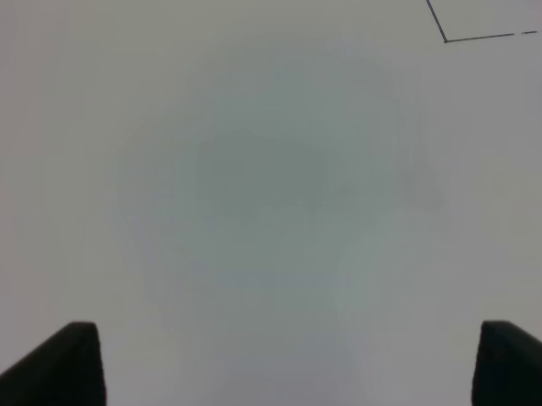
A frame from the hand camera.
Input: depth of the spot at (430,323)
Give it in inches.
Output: It's roughly 14 inches from the lens.
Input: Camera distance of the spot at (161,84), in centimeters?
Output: Estimated at 47 centimeters.
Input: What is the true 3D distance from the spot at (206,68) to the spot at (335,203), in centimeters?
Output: That's roughly 17 centimeters.
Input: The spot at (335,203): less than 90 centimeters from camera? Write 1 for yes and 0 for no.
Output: 1
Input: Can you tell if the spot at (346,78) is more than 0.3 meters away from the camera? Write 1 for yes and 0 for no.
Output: 1
